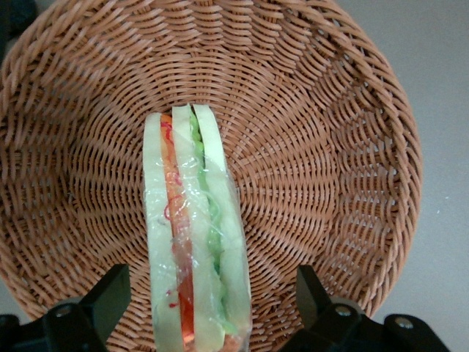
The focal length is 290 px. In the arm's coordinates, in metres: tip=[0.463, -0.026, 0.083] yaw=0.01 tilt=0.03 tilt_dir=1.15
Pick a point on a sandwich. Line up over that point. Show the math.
Sandwich: at (194, 243)
Spot straight below the gripper: (215, 270)
Offset right in the image ≈ -0.009 m
Offset up in the image ≈ 0.023 m
Image right, in the arm's axes = (cos(yaw), sin(yaw)) = (cos(0.01), sin(0.01)) = (1.000, 0.010)
Image up, in the arm's axes = (-sin(yaw), cos(yaw)) = (-0.010, 1.000)
Move = offset right * image right + offset up * image up = -0.009 * (1.000, 0.010) + 0.023 * (-0.010, 1.000) = (-0.009, 0.023) m
Target = tip + move = (0.463, -0.026) + (-0.009, 0.023) = (0.454, -0.003) m
Distance to move = sqrt((-0.009)^2 + 0.023^2) = 0.025 m
Lined up before moving (within 0.02 m)? 0.025 >= 0.02, so no
